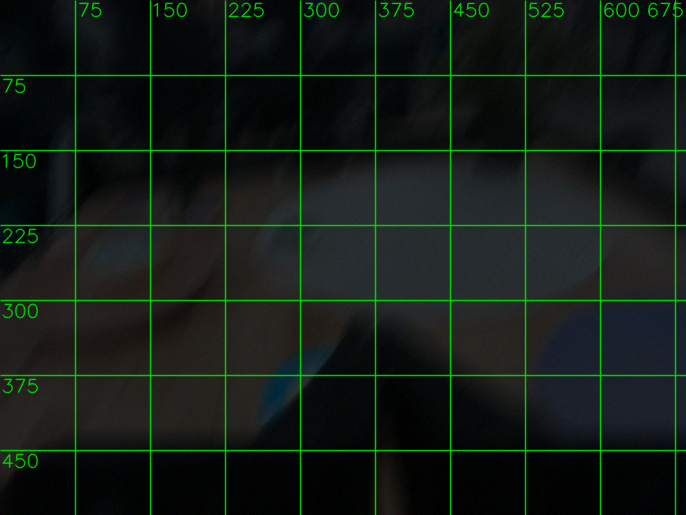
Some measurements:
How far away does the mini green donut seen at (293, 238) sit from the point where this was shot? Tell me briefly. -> Around 49.7 centimeters.
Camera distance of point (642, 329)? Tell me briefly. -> About 32.8 centimeters from the camera.
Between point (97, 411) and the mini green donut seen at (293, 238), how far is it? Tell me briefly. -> Best guess: 25.1 centimeters.
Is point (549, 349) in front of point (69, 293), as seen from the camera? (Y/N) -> Y
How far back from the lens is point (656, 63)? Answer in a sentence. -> That's 368.0 centimeters.
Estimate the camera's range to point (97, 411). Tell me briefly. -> Depth: 31.8 centimeters.
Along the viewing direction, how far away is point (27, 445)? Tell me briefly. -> Roughly 29.6 centimeters.
